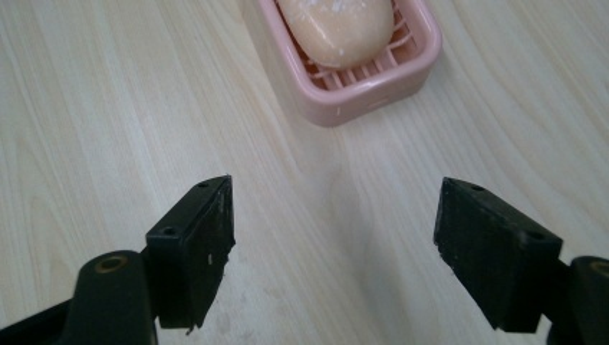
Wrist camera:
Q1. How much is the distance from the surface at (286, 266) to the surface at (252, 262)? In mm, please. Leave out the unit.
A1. 21

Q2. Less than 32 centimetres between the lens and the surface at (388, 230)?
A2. Yes.

